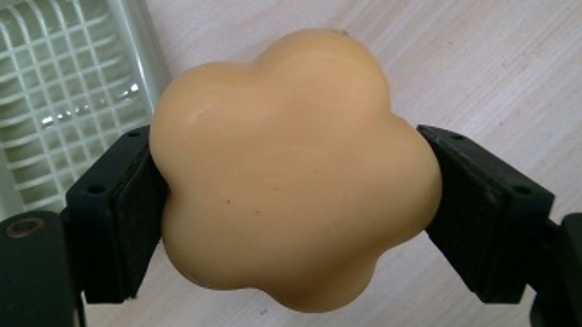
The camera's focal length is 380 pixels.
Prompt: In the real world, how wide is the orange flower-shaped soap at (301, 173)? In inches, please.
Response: 2.3 in

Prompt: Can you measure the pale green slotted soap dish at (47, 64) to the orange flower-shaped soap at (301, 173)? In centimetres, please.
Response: 15.7 cm

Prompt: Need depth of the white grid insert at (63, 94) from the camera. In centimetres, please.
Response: 17.7 cm

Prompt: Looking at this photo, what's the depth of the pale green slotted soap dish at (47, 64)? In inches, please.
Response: 6.9 in

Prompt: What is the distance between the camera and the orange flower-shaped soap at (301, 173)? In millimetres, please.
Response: 75 mm

